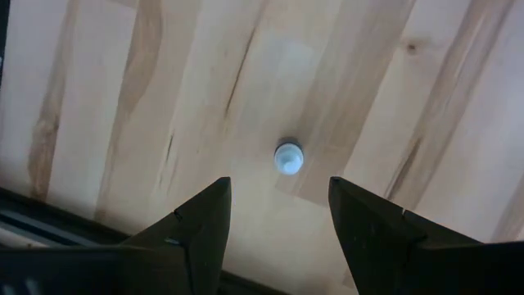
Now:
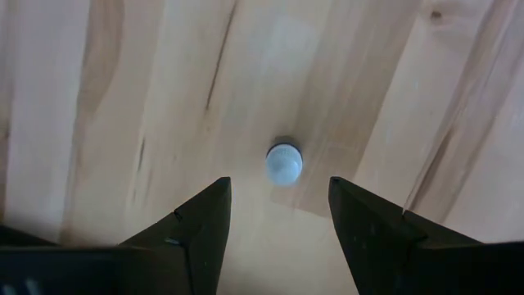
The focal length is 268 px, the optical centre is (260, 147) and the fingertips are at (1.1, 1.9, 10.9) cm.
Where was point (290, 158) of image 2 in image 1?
[293, 155]
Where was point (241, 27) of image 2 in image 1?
[258, 47]
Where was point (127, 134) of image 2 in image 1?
[158, 131]
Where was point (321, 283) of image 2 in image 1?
[316, 263]
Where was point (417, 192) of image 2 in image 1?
[393, 186]
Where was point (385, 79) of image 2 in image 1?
[370, 95]
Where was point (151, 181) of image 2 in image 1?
[176, 171]
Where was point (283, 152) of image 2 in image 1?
[288, 150]
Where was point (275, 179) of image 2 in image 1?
[279, 172]
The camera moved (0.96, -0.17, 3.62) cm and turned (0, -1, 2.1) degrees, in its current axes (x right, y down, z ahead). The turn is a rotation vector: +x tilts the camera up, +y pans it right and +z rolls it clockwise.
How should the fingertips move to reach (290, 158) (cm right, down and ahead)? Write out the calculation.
Match in image 1: (293, 155)
Lens distortion: small
Corrected for the turn = (293, 155) rotated by (0, 1, -2.1) degrees = (298, 154)
Disparity in x = 298 - 290 = 8 px, too small to triangulate
Estimated depth ≈ 12.0 cm
Right of the camera = (x - centre x) * depth / focal length = (290 - 260) * 12.0 / 268 = 1.3 cm
Down from the camera = (y - centre y) * depth / focal length = (158 - 147) * 12.0 / 268 = 0.5 cm
From the fingertips = (right, down, depth) - fingertips = (1.3, 0.5, 12.0) - (1.1, 1.9, 10.9) = (0.2, -1.4, 1.1) cm
Between the fingers? maybe
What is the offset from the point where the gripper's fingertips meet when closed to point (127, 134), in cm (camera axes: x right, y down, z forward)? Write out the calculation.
Match in image 1: (158, 131)
Lens distortion: small
Corrected for the turn = (158, 131) rotated by (0, 1, -2.1) degrees = (163, 135)
Disparity in x = 163 - 127 = 36 px
Pixels from centre = 163 - 260 = -97 px
Depth = (focal length * move right - pixels from centre * move ahead) / disparity = (268 * 0.96 - (-97) * 3.62) / 36 = (257.28 - (-351.14)) / 36 = 608.42 / 36 = 16.9 cm
Right of the camera = (x - centre x) * depth / focal length = (127 - 260) * 16.9 / 268 = -8.4 cm
Down from the camera = (y - centre y) * depth / focal length = (134 - 147) * 16.9 / 268 = -0.8 cm
From the fingertips = (right, down, depth) - fingertips = (-8.4, -0.8, 16.9) - (1.1, 1.9, 10.9) = (-9.5, -2.7, 6.0) cm
Between the fingers? no
